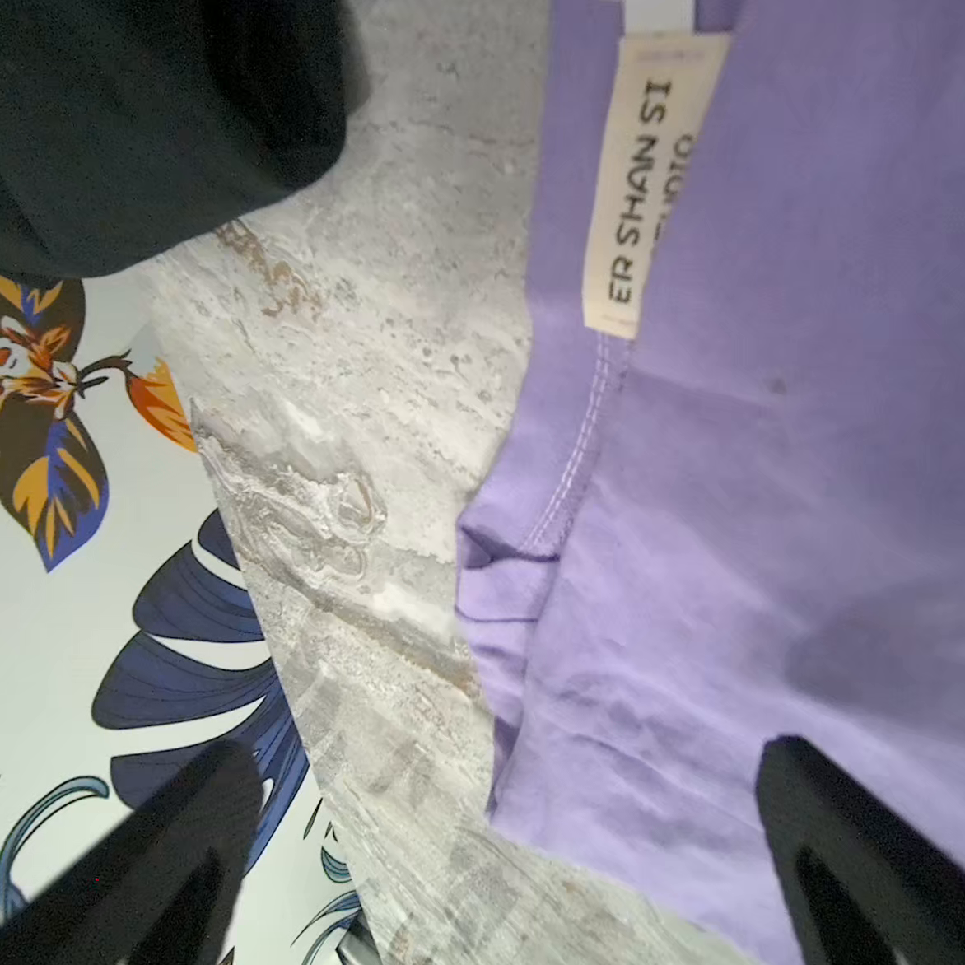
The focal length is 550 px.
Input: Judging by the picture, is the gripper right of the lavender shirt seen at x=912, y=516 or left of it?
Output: left
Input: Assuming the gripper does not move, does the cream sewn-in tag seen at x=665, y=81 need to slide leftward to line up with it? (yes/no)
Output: yes
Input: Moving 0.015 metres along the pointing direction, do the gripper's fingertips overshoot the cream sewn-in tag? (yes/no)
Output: no
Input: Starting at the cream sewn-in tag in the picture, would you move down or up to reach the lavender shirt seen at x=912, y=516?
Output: down
